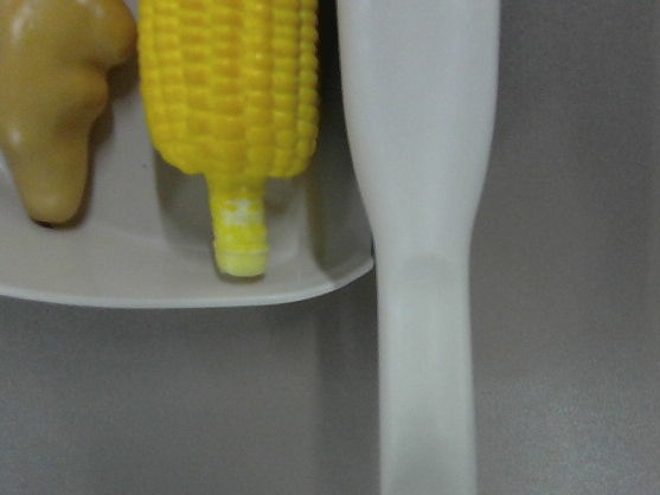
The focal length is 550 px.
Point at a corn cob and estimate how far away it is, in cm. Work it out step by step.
Pixel: (228, 65)
Edges: (152, 137), (315, 137)
Apparent size = 315 - 152 = 163 px
Actual size ~ 4.7 cm
Depth = focal length * actual size / apparent size = 550 * 4.7 / 163 = 15.9 cm
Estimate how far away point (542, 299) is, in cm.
20.9
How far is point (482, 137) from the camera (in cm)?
13.2
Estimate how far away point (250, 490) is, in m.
0.232
